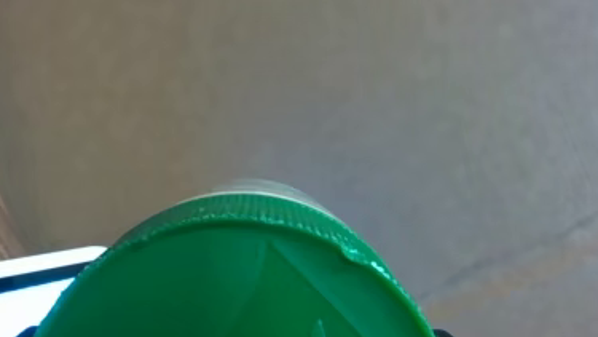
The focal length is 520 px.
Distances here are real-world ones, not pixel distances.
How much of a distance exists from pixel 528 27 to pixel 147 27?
0.661 feet

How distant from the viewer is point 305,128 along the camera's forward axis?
0.267 meters

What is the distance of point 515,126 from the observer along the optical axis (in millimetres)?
239

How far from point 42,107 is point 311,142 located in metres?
0.181

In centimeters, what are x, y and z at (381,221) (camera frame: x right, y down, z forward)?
(3.9, 2.5, 25.4)

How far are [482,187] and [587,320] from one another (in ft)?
0.225

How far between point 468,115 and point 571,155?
1.79 inches

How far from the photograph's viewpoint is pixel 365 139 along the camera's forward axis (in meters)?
0.258

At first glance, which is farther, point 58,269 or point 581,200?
point 581,200

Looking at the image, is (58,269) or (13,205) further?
(13,205)

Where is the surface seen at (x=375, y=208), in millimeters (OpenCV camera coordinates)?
(36, 19, 255)

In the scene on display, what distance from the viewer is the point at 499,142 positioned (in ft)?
0.789

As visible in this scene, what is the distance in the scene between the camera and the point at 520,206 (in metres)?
0.237

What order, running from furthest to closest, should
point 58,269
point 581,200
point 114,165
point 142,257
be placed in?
point 114,165 → point 581,200 → point 58,269 → point 142,257

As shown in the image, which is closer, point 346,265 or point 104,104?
point 346,265

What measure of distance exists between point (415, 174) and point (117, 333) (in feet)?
0.642

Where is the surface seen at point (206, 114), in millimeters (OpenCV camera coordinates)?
(-52, -30, 284)

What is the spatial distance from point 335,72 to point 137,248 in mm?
204

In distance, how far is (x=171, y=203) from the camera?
0.286m

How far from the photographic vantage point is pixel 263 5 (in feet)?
0.911

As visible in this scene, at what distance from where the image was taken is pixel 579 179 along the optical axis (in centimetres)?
23.1

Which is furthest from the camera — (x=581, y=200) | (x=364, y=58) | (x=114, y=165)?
(x=114, y=165)

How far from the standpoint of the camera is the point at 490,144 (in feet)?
0.793
